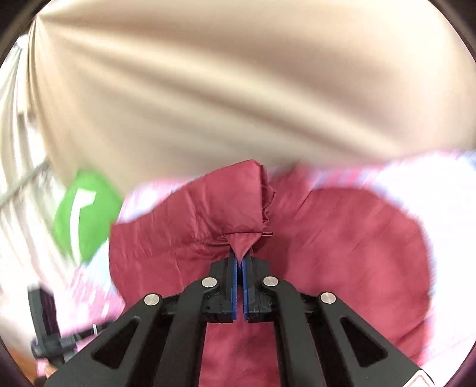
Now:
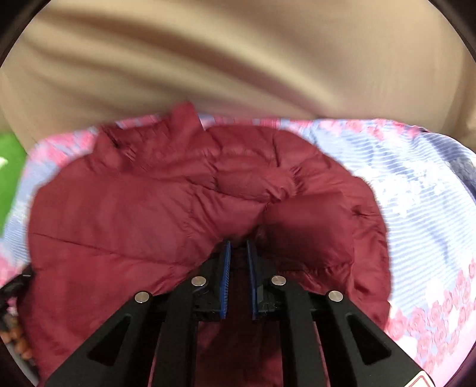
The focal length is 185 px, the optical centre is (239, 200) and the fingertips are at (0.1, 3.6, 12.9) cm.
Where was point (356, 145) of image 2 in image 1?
[410, 180]
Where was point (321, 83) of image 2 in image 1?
[380, 133]
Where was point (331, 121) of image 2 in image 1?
[398, 162]
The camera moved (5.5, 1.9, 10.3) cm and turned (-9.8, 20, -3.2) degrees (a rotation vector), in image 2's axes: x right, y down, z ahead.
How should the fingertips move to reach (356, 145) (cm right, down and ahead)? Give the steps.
In image 1: (410, 180)
Lens distortion: too large to triangulate
Estimated depth ≈ 22.7 cm
Right of the camera ≈ 17.6 cm
Down from the camera ≈ -8.3 cm
Offset = (right, down, depth) − fingertips = (17.6, -8.3, 22.7) − (0.1, 3.6, 12.9) = (17.5, -11.9, 9.8) cm
Between the fingers? no
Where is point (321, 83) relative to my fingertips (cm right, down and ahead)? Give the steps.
In image 1: (380, 133)
Lens distortion: too large to triangulate
Estimated depth ≈ 20.4 cm
Right of the camera ≈ 11.7 cm
Down from the camera ≈ -16.7 cm
Offset = (right, down, depth) − fingertips = (11.7, -16.7, 20.4) − (0.1, 3.6, 12.9) = (11.6, -20.3, 7.5) cm
Between the fingers? no
